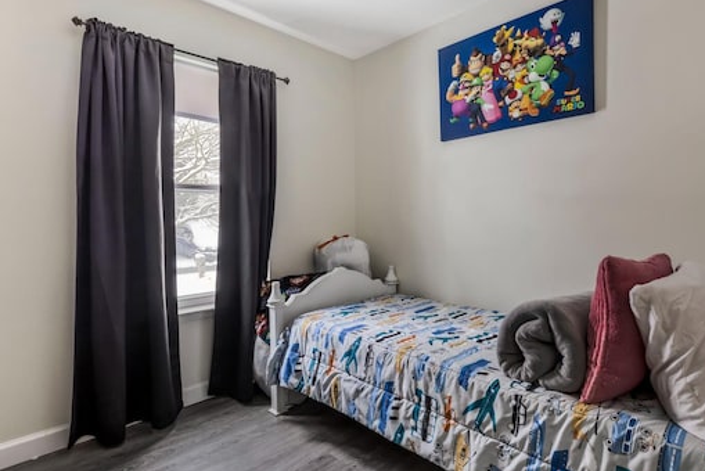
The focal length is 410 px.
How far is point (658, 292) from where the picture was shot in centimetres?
111

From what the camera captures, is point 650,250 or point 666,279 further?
point 650,250

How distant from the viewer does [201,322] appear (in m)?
2.53

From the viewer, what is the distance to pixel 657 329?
111 cm

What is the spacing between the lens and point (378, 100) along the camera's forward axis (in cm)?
307

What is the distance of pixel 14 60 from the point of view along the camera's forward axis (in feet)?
6.11

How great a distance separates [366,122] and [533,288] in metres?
1.73

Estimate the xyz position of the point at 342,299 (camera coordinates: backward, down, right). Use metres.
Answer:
(-2.64, 0.41, -0.06)

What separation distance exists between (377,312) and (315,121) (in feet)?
4.88

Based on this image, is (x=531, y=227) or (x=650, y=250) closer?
(x=650, y=250)

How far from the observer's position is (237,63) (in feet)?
8.41

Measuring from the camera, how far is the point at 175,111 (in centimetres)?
236

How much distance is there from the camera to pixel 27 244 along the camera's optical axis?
1.92 metres

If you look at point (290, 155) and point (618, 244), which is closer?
point (618, 244)

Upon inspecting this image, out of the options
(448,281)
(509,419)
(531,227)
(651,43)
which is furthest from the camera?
(448,281)

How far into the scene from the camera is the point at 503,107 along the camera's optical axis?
2.33m

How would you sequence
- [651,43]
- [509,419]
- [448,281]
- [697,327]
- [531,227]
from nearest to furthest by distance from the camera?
[697,327]
[509,419]
[651,43]
[531,227]
[448,281]

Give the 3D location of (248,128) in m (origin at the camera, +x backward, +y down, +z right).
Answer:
(-2.53, -0.66, -0.63)

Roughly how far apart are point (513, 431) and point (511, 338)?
0.99 feet

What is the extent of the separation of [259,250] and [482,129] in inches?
61.8

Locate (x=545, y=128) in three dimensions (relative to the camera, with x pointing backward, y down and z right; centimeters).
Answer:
(-220, -59, 106)

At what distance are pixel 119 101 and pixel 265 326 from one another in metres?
1.44

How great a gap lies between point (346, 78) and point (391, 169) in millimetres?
841
